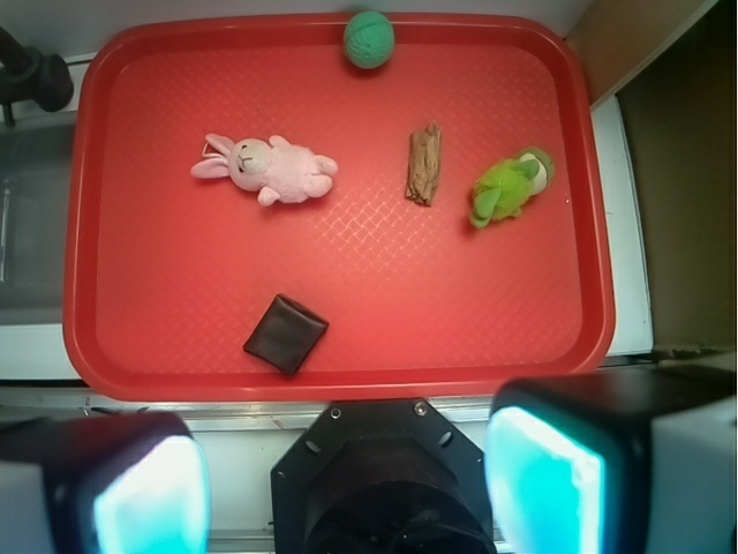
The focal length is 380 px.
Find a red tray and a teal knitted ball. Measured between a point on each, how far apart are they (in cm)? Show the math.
Red tray: pixel (345, 347), depth ≈ 28.9 cm
Teal knitted ball: pixel (369, 38), depth ≈ 28.5 cm
Difference in the image plane ≈ 23.8 cm
Depth difference = 28.9 - 28.5 = 0.4 cm
Straight-line distance = √(difference in the image plane² + depth difference²) = √(23.8² + 0.4²) = 23.8 cm
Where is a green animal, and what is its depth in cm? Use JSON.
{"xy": [509, 187], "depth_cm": 26.7}
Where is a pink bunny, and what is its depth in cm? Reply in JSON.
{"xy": [271, 169], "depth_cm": 27.6}
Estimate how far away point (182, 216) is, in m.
0.30
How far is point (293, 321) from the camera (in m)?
0.27
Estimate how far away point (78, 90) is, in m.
0.31
